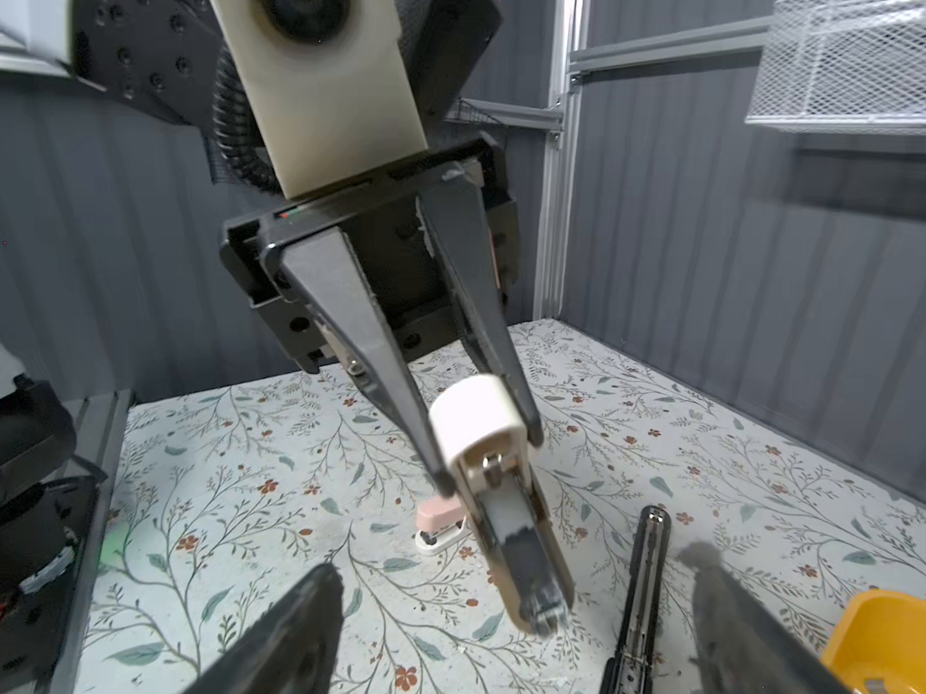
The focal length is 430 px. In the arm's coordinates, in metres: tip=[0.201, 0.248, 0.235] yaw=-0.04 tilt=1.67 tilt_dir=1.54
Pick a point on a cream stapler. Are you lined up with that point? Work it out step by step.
Cream stapler: pixel (509, 532)
Going straight down, the gripper lands: below the picture
Offset right in the picture ~ 0.000 m
Offset up in the picture ~ 0.012 m
Picture right, in the arm's axes = (cos(yaw), sin(yaw)) = (cos(-0.04), sin(-0.04)) = (0.999, -0.040)
Picture up, in the arm's axes = (-sin(yaw), cos(yaw)) = (0.040, 0.999)
Move = offset right * picture right + offset up * picture up = 0.000 * (0.999, -0.040) + 0.012 * (0.040, 0.999) = (0.000, 0.012) m
Goal = tip + move = (0.201, 0.248) + (0.000, 0.012) = (0.201, 0.260) m
Distance to move = sqrt(0.000**2 + 0.012**2) = 0.012 m
Lined up (within 0.02 m)? 0.012 < 0.02, so yes
